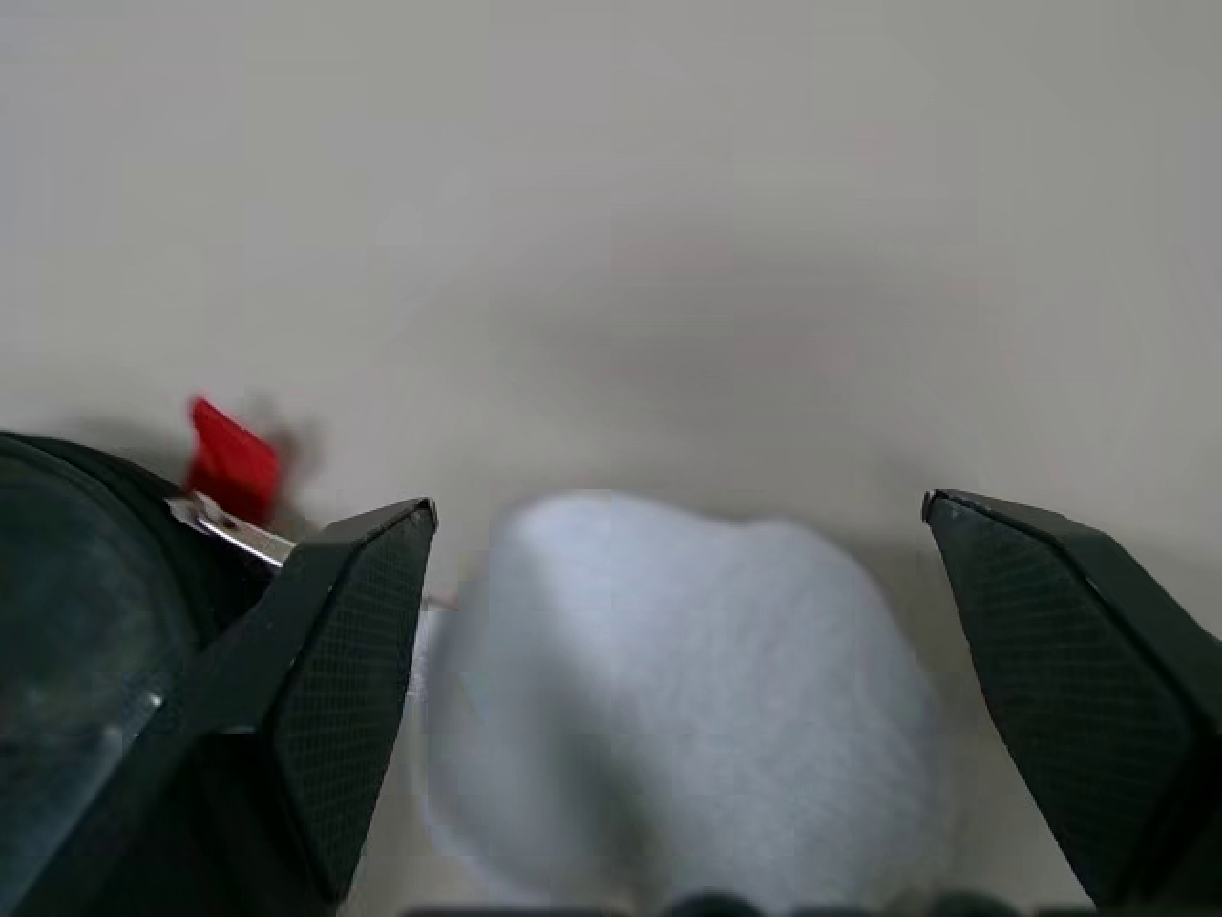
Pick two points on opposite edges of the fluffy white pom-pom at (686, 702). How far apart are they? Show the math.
Real size ≈ 6.6 cm
Endpoints: (422, 699), (936, 706)
Apparent size = √((936 - 422)² + (706 - 699)²) = 514 px
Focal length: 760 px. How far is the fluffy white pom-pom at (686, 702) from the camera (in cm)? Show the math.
Distance from the camera = focal length · real size / apparent size = 760 · 6.6 / 514 = 9.8 cm
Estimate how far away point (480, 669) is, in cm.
9.9
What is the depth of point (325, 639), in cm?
6.8
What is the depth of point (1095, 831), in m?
0.069
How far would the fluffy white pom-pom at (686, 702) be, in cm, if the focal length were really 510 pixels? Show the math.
Distance from the camera = focal length · real size / apparent size = 510 · 6.6 / 514 = 6.5 cm
